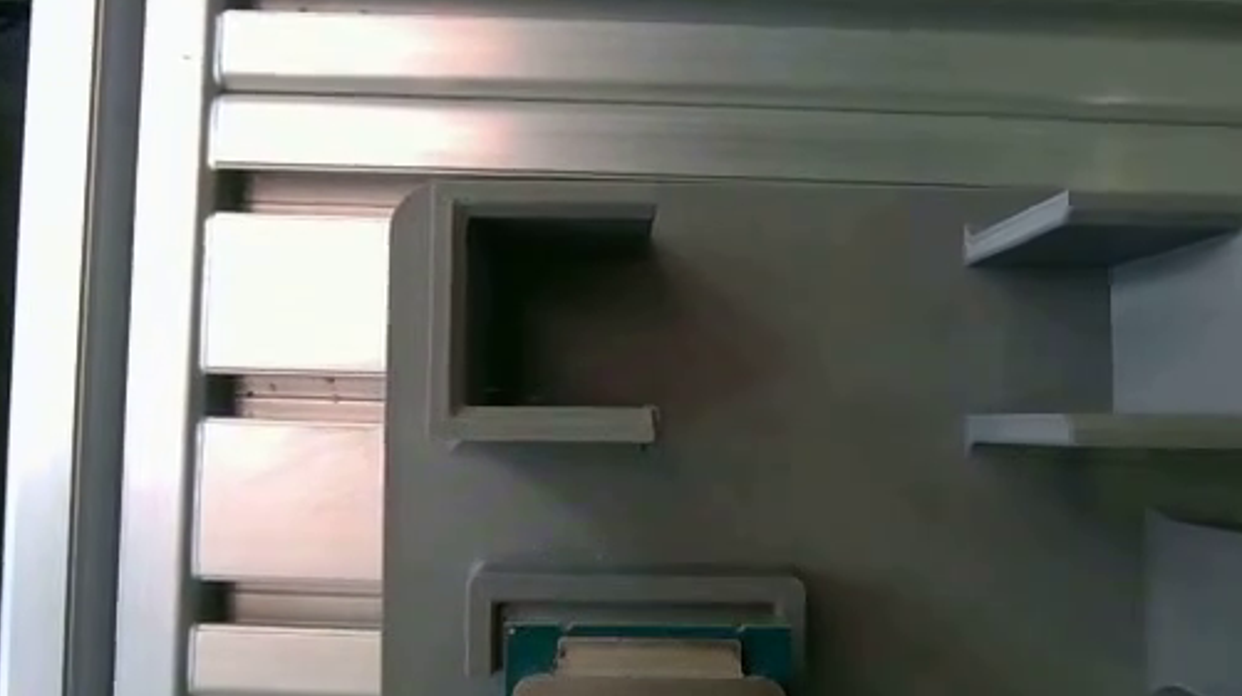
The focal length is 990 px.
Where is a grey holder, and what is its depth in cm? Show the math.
Pixel: (1196, 276)
Opposite edges: (1126, 196), (1126, 447)
Span in pixels = 447 - 196 = 251 px
Physical span ≈ 3.7 cm
Depth = focal length * physical span / span in pixels = 990 * 3.7 / 251 = 14.6 cm
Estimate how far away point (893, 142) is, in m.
0.191
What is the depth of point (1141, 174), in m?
0.191
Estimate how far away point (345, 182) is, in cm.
19.3
